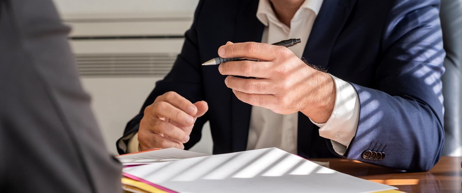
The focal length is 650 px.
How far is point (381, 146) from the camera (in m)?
0.856
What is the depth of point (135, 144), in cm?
99.4
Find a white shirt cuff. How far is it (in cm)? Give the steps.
Location: (342, 117)
Opposite edges: (336, 152), (347, 83)
Size in the image = √((347 - 336)² + (152 - 83)²) = 70 px
Real size ≈ 9.2 cm
Distance = focal length · real size / size in the image = 650 · 9.2 / 70 = 85.4 cm
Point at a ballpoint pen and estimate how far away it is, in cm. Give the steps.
Location: (222, 59)
Opposite edges: (202, 64), (300, 40)
Size in the image = √((300 - 202)² + (64 - 40)²) = 101 px
Real size ≈ 13.8 cm
Distance = focal length · real size / size in the image = 650 · 13.8 / 101 = 88.8 cm
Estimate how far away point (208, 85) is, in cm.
113.4
